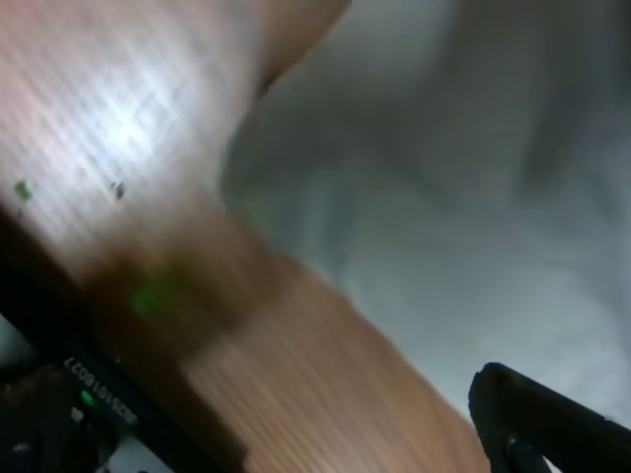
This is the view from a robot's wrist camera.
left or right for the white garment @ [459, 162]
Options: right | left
right
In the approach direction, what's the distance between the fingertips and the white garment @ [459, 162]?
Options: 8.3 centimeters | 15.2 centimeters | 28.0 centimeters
8.3 centimeters
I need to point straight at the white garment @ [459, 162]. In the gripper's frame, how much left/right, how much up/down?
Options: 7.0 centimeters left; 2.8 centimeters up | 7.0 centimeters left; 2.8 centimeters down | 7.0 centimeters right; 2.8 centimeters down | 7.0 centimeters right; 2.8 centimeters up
7.0 centimeters right; 2.8 centimeters up
